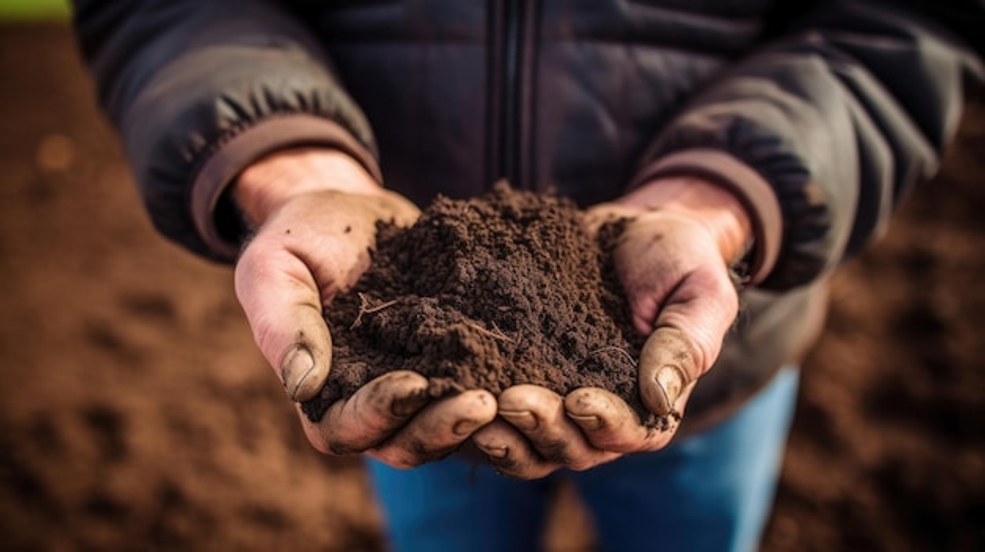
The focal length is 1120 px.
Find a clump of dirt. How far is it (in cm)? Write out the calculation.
Pixel: (488, 304)
Opposite edges: (328, 313), (623, 298)
Span in pixels = √((623 - 328)² + (313 - 298)²) = 295 px
Real span ≈ 16.0 cm
Depth = focal length × real span / span in pixels = 1120 × 16.0 / 295 = 60.7 cm
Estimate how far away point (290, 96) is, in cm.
68.0
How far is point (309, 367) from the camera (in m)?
0.555
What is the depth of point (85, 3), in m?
0.762
